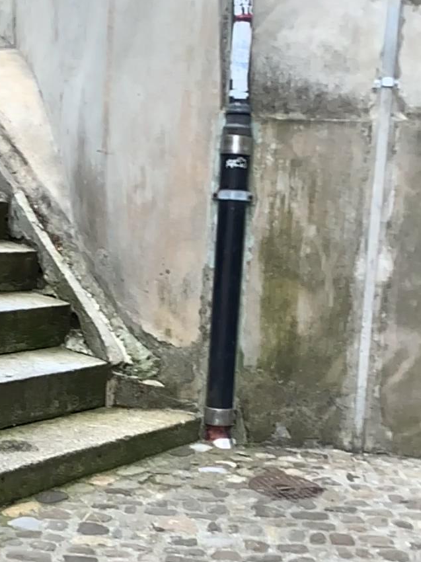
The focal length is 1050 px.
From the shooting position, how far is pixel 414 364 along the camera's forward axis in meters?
4.08

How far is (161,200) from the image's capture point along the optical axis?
13.7ft

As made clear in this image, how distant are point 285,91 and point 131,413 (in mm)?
1369

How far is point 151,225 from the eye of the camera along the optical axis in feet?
13.8

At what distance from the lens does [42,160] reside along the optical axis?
494 centimetres

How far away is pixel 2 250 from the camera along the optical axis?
4.55m

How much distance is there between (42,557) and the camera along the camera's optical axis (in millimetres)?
2916

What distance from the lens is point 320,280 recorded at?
4.10 metres

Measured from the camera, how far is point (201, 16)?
13.5 ft

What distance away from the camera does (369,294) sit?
4090 millimetres

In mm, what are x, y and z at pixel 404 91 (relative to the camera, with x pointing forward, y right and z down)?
(4106, 735, -713)

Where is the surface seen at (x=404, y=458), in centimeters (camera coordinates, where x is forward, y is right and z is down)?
(402, 75, 68)

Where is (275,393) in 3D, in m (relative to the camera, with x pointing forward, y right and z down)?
(4.11, 0.26, 0.44)
